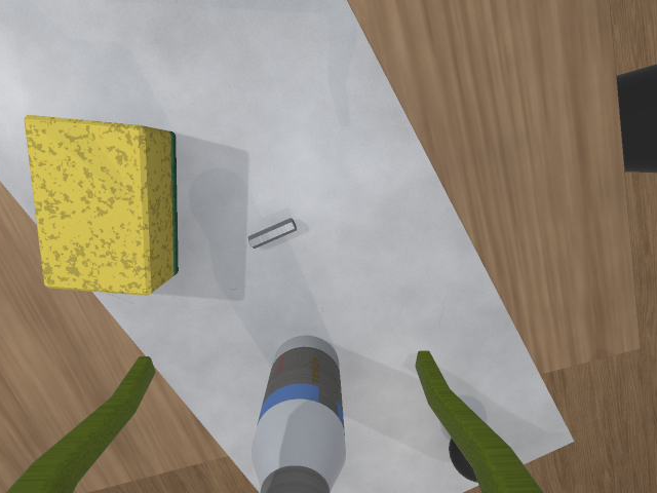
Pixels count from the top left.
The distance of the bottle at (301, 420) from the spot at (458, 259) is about 13.6 centimeters.
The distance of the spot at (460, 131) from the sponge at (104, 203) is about 20.0 centimeters.
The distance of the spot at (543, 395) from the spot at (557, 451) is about 119.3 centimeters.
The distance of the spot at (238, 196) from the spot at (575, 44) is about 21.2 centimeters.
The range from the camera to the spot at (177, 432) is 25.1 centimeters.
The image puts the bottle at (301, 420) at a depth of 15.7 centimeters.
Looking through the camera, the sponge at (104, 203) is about 17.0 centimeters away.
